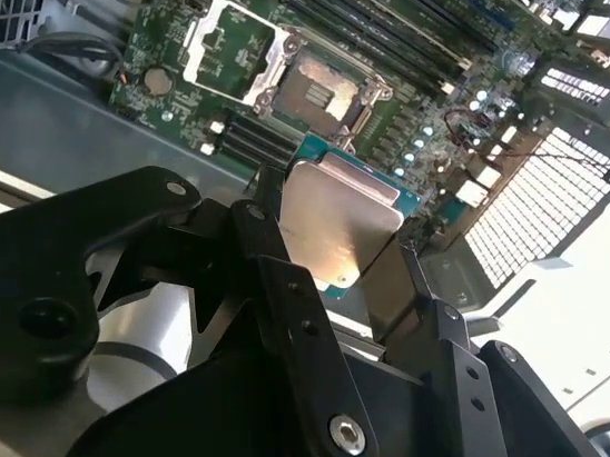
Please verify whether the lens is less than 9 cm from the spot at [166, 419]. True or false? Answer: true
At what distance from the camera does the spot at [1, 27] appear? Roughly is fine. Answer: roughly 30 cm
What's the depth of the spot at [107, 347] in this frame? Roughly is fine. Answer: roughly 39 cm
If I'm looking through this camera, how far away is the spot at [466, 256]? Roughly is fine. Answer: roughly 35 cm
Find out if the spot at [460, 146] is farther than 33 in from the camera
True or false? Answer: false
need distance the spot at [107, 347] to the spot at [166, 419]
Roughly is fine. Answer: roughly 37 cm
